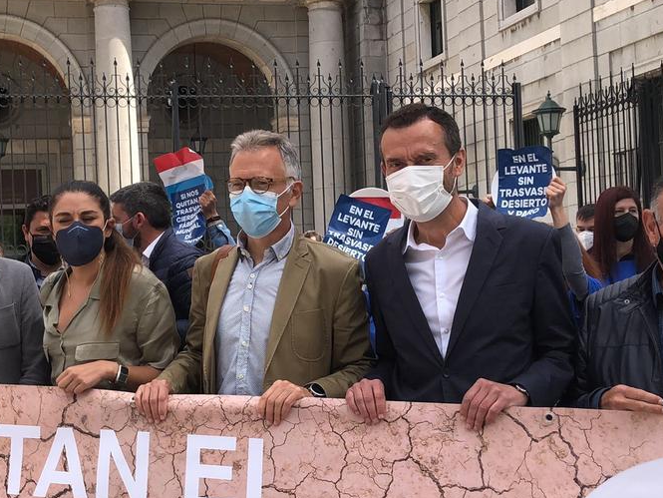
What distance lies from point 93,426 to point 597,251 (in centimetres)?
323

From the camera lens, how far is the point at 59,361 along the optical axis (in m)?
3.96

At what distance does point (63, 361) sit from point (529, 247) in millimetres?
1682

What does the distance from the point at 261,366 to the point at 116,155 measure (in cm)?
1840

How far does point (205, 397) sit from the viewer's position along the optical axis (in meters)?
3.33

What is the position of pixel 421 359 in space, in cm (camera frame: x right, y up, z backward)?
(28, -34, -347)

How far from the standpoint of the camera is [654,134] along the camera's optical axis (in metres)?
15.5

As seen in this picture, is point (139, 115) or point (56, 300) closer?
point (56, 300)

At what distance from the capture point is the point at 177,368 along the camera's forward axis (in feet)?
12.4

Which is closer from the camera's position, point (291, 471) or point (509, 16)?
point (291, 471)

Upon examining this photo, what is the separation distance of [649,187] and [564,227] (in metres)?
10.5

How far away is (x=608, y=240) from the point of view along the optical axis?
5822mm

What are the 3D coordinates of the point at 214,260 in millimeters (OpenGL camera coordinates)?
(-426, -43, -4049)

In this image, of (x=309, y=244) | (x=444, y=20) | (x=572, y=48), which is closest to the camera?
(x=309, y=244)

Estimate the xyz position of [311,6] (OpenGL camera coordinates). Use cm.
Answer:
(-44, 522, -2419)

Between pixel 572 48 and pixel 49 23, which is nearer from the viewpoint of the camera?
pixel 572 48

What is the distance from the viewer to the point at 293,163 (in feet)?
13.1

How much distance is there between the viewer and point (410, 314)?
351 centimetres

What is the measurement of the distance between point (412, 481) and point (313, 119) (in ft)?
66.6

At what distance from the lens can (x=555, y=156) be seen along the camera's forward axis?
18.1m

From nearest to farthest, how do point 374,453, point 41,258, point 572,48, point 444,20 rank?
point 374,453, point 41,258, point 572,48, point 444,20

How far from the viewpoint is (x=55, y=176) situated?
25490 mm

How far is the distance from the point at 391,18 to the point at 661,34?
348 inches
